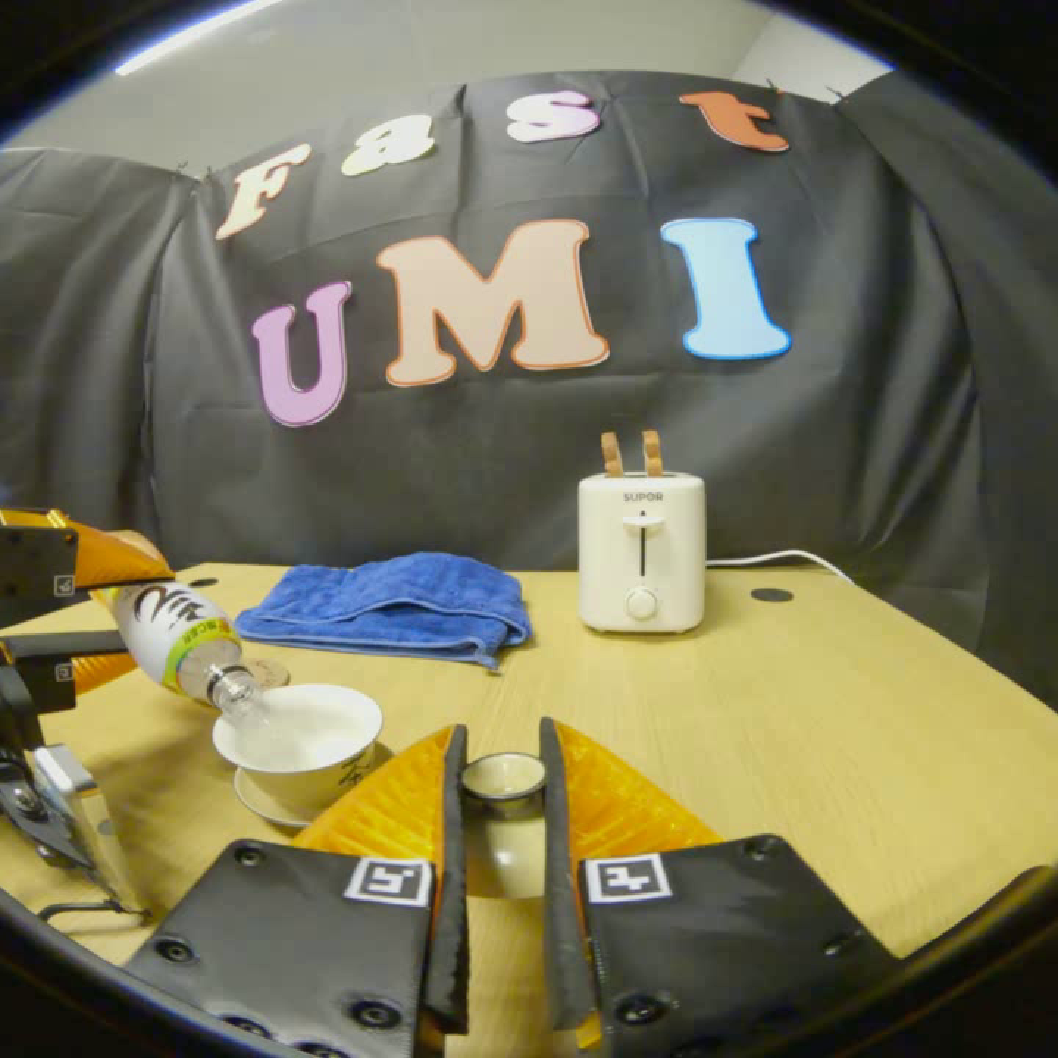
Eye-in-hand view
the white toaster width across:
12.2 cm
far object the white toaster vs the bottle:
the white toaster
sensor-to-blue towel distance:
45.8 cm
